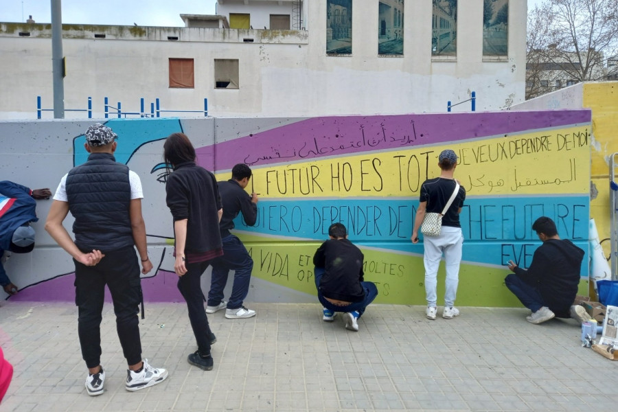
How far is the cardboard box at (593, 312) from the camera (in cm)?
495.7
